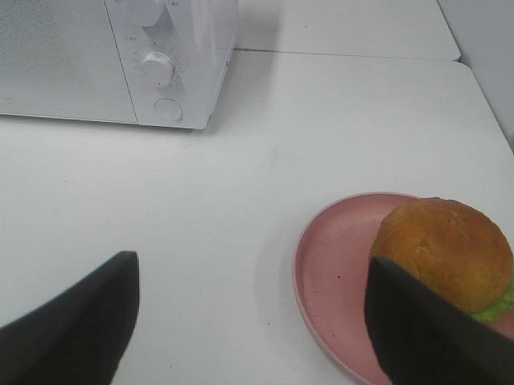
tool tip to the burger @ (442,250) along axis (cm)	15.4
the burger @ (442,250) L/R of the jaws	right
TCP lateral offset to the round pink plate @ (332,269) (cm)	7.9 right
the round pink plate @ (332,269) forward offset from fingertips along the tool axis (cm)	23.3
